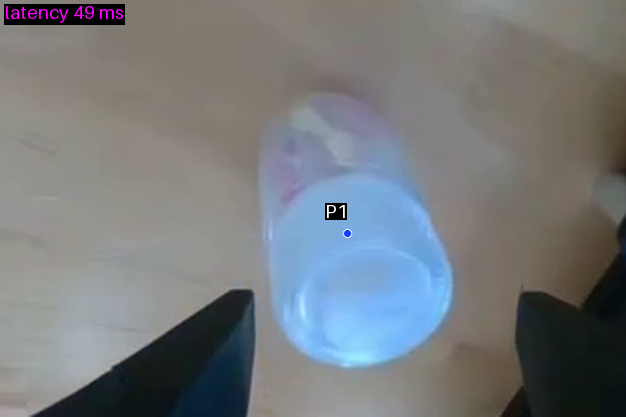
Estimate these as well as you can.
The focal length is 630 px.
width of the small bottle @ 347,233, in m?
0.032
